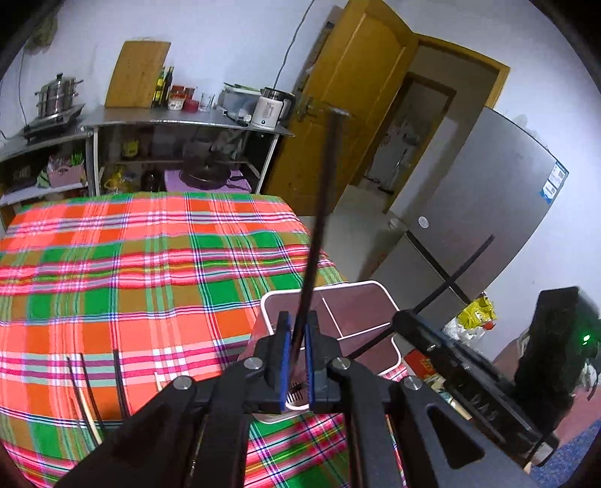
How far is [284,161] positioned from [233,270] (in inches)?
50.39

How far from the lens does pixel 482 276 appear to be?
76.1 cm

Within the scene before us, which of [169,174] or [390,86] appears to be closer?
[169,174]

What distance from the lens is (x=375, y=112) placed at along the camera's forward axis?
4.953ft

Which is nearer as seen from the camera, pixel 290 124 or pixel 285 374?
pixel 285 374

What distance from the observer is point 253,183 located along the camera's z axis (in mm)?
1449

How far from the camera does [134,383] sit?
188 millimetres

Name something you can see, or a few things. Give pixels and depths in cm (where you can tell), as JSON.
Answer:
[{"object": "plaid-covered worktop", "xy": [131, 262], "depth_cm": 29.0}, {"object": "white-rimmed utensil box", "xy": [379, 296], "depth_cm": 25.2}, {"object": "black chopstick", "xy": [319, 221]}]

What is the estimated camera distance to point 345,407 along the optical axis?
0.062 m

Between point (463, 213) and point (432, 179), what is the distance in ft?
6.173

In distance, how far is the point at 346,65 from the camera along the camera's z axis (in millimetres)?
1074

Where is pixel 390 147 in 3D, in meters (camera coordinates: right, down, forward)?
(1.472, -1.750, 3.147)

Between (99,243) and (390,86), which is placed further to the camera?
(390,86)

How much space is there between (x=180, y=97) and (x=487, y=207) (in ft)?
5.515

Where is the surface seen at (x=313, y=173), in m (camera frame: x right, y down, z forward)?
(0.124, -0.645, 1.694)

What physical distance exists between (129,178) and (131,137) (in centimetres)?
29.1

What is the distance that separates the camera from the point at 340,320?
0.270 m

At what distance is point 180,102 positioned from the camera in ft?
3.259
